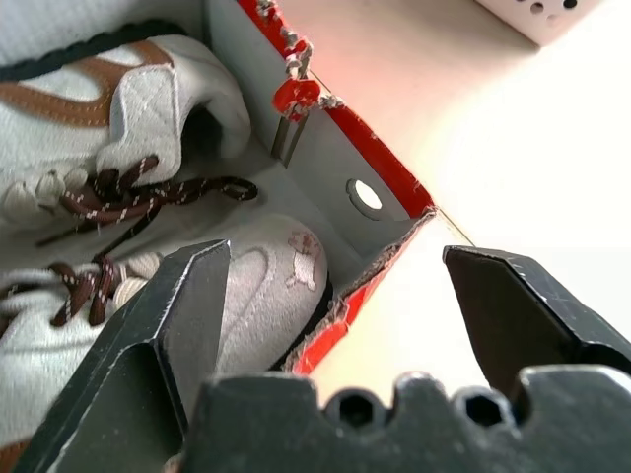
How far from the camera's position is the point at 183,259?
0.081 meters

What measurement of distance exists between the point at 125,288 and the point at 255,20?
11.9 cm

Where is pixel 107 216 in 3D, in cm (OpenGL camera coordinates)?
(-7.2, 0.7, -13.9)

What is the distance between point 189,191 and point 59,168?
0.046m

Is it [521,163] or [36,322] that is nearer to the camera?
[36,322]

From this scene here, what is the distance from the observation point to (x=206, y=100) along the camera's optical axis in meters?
0.159

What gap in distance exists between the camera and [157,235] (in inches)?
6.86

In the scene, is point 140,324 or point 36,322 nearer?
point 140,324

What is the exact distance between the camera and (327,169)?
0.170 meters

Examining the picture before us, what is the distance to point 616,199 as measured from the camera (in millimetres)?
249

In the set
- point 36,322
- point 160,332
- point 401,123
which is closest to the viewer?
point 160,332

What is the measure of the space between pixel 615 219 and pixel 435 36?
0.165m

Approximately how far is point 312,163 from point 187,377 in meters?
0.125

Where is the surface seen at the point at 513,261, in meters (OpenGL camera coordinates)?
(0.040, -0.005, -0.077)

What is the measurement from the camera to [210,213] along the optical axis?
7.25 inches

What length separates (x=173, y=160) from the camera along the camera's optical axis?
0.150 m

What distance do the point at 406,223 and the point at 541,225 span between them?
132mm

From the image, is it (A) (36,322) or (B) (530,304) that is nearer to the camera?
(B) (530,304)

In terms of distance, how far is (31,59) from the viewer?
14.8 centimetres

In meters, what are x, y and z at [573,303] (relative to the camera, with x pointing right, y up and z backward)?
(0.045, -0.012, -0.067)

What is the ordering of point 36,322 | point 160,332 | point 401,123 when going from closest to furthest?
point 160,332, point 36,322, point 401,123

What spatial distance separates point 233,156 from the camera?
18.2 cm

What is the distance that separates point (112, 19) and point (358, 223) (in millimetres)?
132
